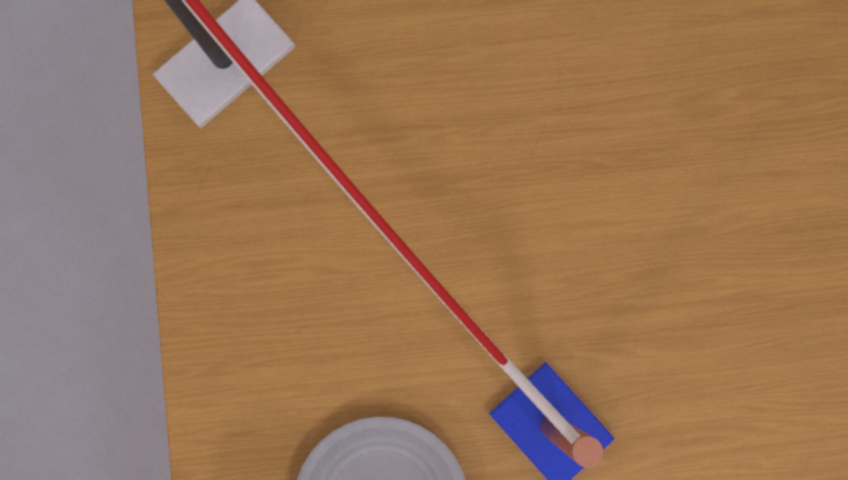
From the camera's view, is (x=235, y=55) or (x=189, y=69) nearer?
(x=235, y=55)

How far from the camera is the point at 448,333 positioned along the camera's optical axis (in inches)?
36.51

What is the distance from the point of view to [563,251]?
935mm

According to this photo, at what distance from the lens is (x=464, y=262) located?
934mm

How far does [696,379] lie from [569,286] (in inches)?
5.91

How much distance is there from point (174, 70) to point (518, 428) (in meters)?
0.477

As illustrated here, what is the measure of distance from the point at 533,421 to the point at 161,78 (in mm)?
486

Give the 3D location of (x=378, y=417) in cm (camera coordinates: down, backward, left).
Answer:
(16.6, -90.1, 4.3)

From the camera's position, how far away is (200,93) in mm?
934

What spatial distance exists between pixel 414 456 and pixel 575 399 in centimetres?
16.1

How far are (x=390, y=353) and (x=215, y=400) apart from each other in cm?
17.3

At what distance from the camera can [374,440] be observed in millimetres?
907

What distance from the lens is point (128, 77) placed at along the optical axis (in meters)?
1.896

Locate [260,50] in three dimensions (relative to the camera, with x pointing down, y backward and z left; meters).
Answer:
(-0.185, -0.938, 0.159)

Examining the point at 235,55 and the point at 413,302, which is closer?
the point at 235,55

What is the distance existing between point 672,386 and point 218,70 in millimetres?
535

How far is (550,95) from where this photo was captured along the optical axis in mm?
950

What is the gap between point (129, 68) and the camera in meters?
1.898

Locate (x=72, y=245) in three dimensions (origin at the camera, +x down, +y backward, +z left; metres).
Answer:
(0.011, -1.864, 0.681)

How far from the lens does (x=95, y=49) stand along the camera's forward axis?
1.901 m
